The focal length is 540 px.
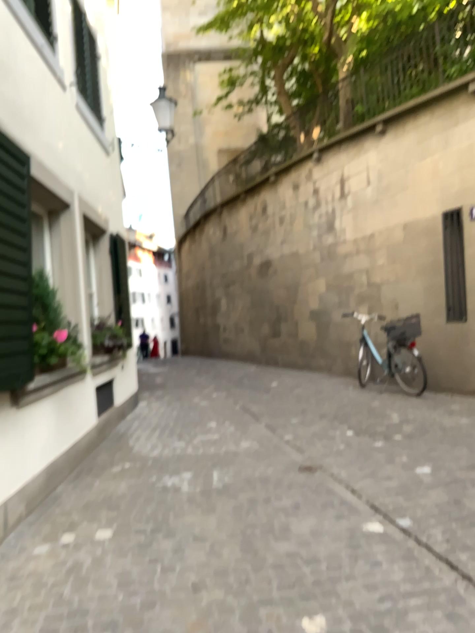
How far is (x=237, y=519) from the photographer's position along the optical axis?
3143mm

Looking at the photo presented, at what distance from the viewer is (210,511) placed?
3.26 metres

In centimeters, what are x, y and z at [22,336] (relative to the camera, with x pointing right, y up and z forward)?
(-126, -16, 314)

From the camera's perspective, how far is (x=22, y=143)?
11.2 feet

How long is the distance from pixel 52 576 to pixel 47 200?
3.11m

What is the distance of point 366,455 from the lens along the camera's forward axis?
4098 millimetres

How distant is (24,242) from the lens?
3154mm

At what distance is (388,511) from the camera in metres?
3.21

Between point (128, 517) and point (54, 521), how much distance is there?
0.44 metres

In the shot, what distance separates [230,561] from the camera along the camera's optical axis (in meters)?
2.65

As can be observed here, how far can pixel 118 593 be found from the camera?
2385mm

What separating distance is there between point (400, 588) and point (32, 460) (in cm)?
234

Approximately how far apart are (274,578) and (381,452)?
176cm

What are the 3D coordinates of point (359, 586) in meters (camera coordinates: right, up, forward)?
(0.55, -1.24, 2.41)

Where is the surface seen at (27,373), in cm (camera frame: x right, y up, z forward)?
(-125, -38, 319)

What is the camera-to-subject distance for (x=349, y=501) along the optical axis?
3428mm
